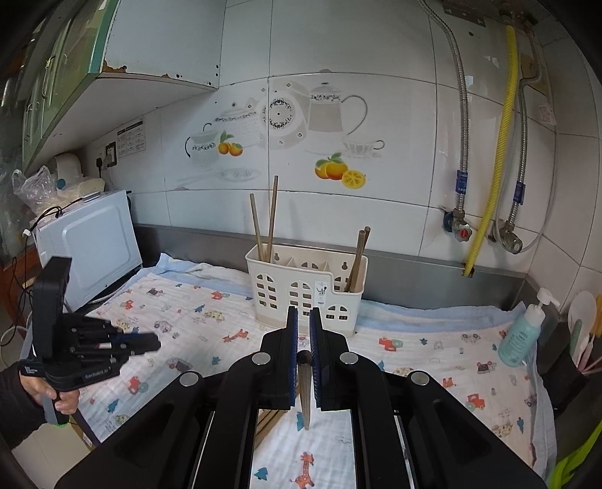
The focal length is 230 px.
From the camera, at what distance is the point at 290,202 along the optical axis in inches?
18.87

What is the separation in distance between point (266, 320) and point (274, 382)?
372mm

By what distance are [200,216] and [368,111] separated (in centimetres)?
46.9

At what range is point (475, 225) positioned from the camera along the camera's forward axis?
0.38 m

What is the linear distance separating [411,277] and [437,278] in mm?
61

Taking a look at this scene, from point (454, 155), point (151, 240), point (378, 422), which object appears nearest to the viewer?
point (378, 422)

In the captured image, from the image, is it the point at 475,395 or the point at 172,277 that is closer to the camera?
the point at 475,395

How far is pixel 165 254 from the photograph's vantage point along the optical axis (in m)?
0.61

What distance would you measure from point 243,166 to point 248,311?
31.0 cm

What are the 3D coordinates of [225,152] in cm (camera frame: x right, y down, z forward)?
(-16.8, -23.4, 46.6)

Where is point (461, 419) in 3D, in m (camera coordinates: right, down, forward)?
(0.047, 0.048, 0.043)

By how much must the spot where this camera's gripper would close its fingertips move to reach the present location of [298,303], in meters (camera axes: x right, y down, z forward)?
(-0.005, 0.042, 0.250)

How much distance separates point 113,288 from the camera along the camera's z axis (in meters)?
0.50

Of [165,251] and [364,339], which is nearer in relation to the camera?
[364,339]

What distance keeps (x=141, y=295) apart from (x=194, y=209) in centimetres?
26.8

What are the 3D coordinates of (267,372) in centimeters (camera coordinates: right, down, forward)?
(-1.1, 4.0, 7.2)

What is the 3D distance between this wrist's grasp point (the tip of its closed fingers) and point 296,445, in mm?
224

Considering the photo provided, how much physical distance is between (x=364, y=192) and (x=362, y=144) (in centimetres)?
9.5

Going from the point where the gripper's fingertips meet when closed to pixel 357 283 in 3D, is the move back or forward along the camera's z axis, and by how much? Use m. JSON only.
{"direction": "forward", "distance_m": 0.243}

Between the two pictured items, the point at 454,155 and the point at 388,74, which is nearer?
the point at 388,74

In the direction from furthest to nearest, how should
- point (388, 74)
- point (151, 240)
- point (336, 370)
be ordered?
point (151, 240) > point (388, 74) > point (336, 370)

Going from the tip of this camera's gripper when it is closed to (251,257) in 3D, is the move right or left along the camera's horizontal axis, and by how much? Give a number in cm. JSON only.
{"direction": "left", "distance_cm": 8.5}

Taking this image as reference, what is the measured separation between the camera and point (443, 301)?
0.44 meters

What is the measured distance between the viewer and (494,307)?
0.40 metres

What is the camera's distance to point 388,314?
1.475 ft

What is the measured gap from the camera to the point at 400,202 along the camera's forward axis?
1.358 feet

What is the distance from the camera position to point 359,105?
1.159ft
